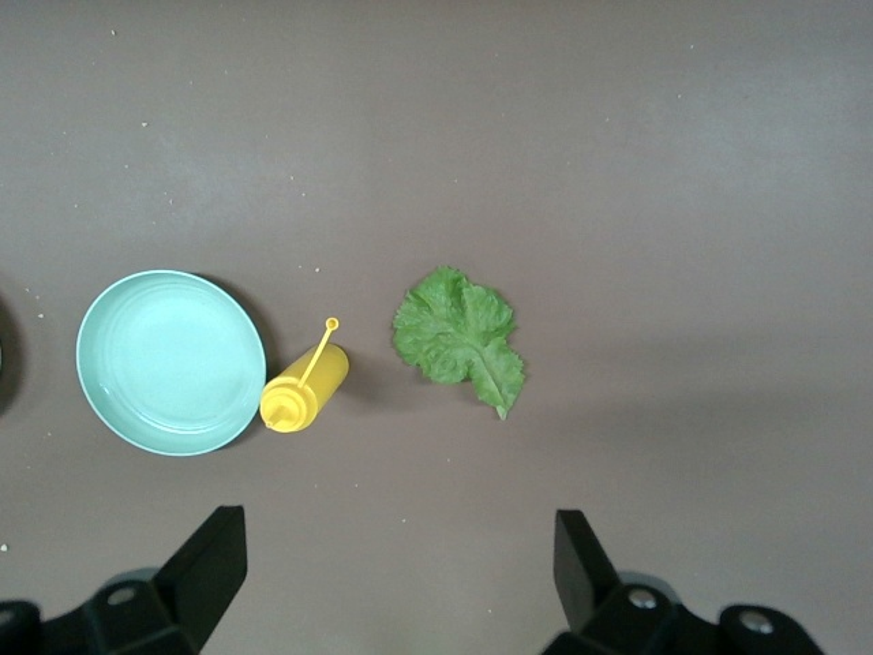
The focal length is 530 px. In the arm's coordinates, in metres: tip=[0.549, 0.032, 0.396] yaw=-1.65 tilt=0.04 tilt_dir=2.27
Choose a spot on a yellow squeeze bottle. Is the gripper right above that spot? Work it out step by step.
Yellow squeeze bottle: pixel (302, 389)
Where the gripper would land: (436, 334)
Gap right in the picture ≈ -0.103 m
Gap up in the picture ≈ -0.023 m
Picture right, in the arm's axes = (cos(yaw), sin(yaw)) = (cos(-1.65), sin(-1.65)) = (-0.079, -0.997)
Picture up, in the arm's axes = (-sin(yaw), cos(yaw)) = (0.997, -0.079)
Move = gap right × picture right + gap up × picture up = -0.103 × (-0.079, -0.997) + (-0.023) × (0.997, -0.079) = (-0.015, 0.105) m
Goal = tip + move = (0.549, 0.032) + (-0.015, 0.105) = (0.534, 0.137) m
Length of the move = √((-0.015)² + 0.105²) = 0.106 m
Lined up (within 0.02 m)? 0.106 ≥ 0.02, so no
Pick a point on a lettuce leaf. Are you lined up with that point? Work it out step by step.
Lettuce leaf: pixel (453, 324)
Where the gripper would land: (436, 334)
Gap right in the picture ≈ 0.017 m
Gap up in the picture ≈ 0.010 m
Picture right, in the arm's axes = (cos(yaw), sin(yaw)) = (cos(-1.65), sin(-1.65)) = (-0.079, -0.997)
Picture up, in the arm's axes = (-sin(yaw), cos(yaw)) = (0.997, -0.079)
Move = gap right × picture right + gap up × picture up = 0.017 × (-0.079, -0.997) + 0.010 × (0.997, -0.079) = (0.009, -0.018) m
Goal = tip + move = (0.549, 0.032) + (0.009, -0.018) = (0.558, 0.014) m
Length of the move = √(0.009² + (-0.018)²) = 0.02012 m
Lined up (within 0.02 m)? 0.02012 ≥ 0.02, so no
